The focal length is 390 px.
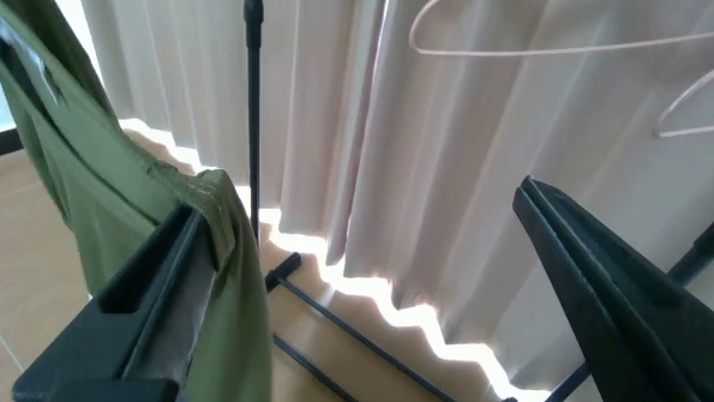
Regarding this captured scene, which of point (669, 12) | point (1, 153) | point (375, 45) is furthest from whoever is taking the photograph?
point (1, 153)

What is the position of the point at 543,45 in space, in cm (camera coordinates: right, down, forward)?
(30.4, -25.6, 64.7)

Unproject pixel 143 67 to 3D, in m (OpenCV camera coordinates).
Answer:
(-0.707, -0.440, 1.269)

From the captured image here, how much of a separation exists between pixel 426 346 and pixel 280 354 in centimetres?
39.7

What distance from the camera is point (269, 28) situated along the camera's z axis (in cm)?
92.0

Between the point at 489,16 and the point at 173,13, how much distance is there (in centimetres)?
83.2

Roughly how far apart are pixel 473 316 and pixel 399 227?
0.32 metres

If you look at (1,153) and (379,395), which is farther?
(1,153)

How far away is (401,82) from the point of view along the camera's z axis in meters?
0.80

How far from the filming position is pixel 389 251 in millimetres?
1125

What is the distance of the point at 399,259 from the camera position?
3.622 feet

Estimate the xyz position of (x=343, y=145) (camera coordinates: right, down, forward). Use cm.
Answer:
(-3.4, -13.7, 98.1)

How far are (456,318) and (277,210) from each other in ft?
2.12

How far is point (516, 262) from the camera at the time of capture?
2.963 ft

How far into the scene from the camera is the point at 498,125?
2.477 ft

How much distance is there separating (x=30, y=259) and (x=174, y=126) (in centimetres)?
59.7

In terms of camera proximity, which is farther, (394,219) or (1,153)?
(1,153)

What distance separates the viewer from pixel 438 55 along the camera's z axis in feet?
2.45

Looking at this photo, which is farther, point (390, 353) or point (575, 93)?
point (390, 353)

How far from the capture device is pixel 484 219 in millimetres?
894

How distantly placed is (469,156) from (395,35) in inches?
11.17

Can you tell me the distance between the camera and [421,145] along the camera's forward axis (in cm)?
86.9

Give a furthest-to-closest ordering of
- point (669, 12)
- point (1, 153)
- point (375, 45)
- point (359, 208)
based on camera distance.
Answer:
point (1, 153), point (359, 208), point (375, 45), point (669, 12)
